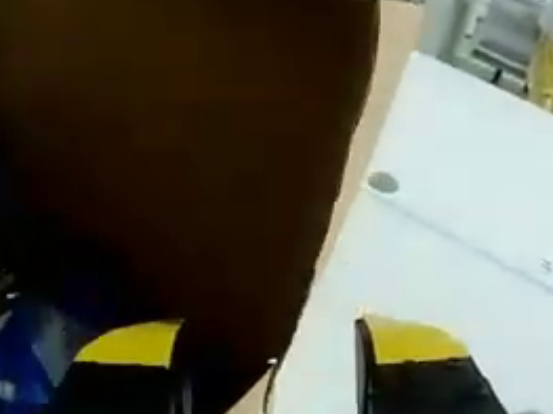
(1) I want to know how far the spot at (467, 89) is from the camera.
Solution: 82.4cm
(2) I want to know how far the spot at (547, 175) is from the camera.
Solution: 58.5cm
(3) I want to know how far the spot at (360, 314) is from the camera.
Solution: 33.4cm
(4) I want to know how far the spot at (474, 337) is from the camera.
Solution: 32.9cm
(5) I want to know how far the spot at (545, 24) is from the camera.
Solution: 209.3cm
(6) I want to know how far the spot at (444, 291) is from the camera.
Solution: 36.7cm
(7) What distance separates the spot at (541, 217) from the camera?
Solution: 49.0cm
